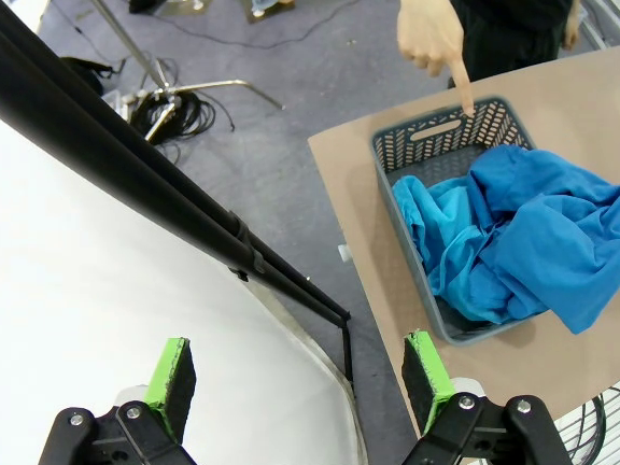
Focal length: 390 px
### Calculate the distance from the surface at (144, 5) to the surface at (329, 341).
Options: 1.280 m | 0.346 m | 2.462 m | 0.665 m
2.462 m

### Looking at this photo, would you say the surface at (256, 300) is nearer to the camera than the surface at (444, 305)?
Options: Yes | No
No

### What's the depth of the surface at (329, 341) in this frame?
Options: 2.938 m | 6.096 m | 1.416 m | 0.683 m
1.416 m

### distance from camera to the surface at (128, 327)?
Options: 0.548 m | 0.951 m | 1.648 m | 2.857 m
0.548 m

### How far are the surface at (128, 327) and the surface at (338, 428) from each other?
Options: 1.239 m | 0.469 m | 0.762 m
0.762 m

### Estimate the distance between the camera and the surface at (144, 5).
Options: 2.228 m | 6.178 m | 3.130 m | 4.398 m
2.228 m

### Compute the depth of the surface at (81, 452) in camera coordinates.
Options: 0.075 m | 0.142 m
0.075 m

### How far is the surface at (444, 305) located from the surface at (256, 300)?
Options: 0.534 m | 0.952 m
0.952 m

